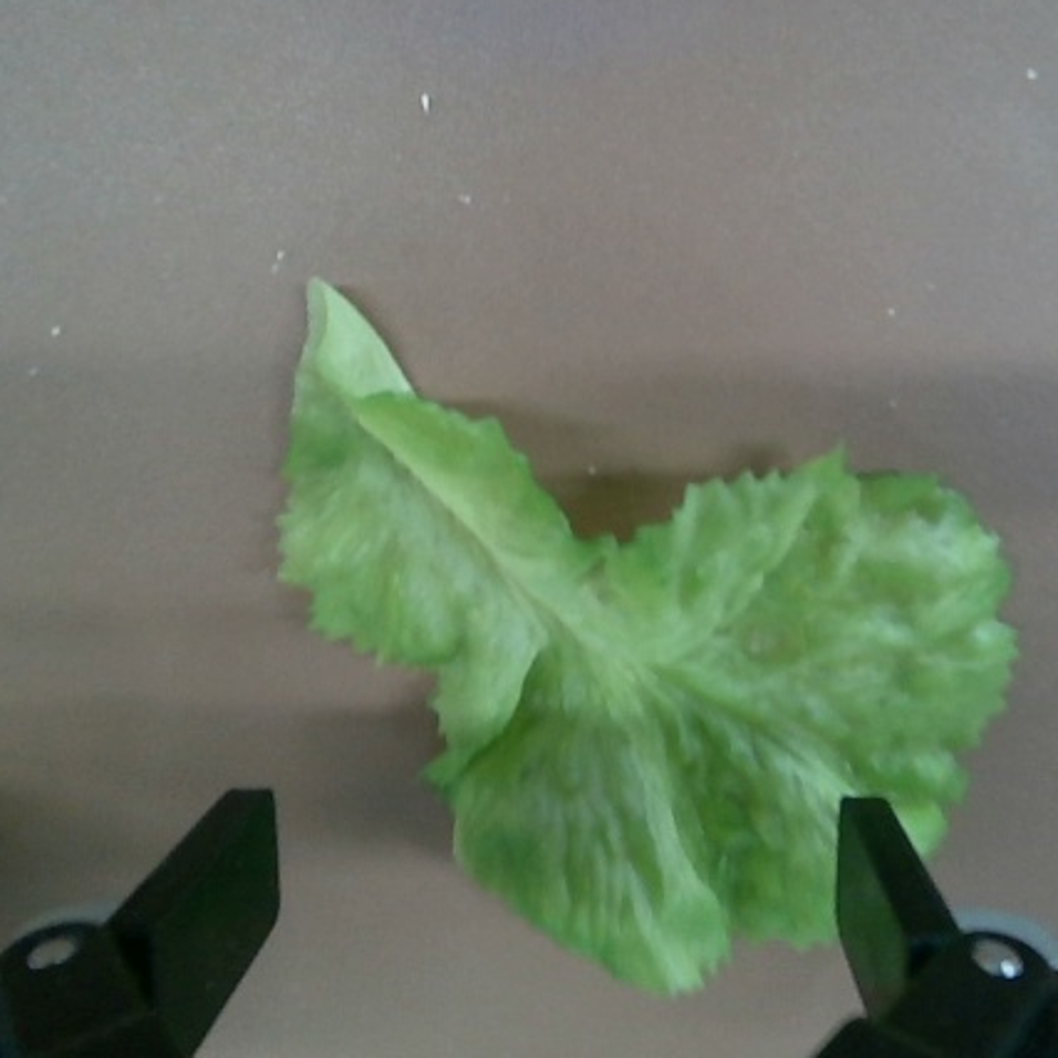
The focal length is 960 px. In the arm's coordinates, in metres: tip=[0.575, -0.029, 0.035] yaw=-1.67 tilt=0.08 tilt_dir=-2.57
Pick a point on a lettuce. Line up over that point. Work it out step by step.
Lettuce: at (662, 704)
Spot straight below the gripper: (565, 743)
Gap right in the image: about 0.020 m
Gap up in the image: about 0.007 m
Image right, in the arm's axes = (cos(yaw), sin(yaw)) = (cos(-1.67), sin(-1.67)) = (-0.099, -0.995)
Image up, in the arm's axes = (-sin(yaw), cos(yaw)) = (0.995, -0.099)
Move = gap right * image right + gap up * image up = 0.020 * (-0.099, -0.995) + 0.007 * (0.995, -0.099) = (0.005, -0.021) m
Goal = tip + move = (0.575, -0.029) + (0.005, -0.021) = (0.580, -0.050) m
Distance to move = sqrt(0.005^2 + (-0.021)^2) = 0.022 m
Lined up before moving (within 0.02 m)? 0.022 >= 0.02, so no
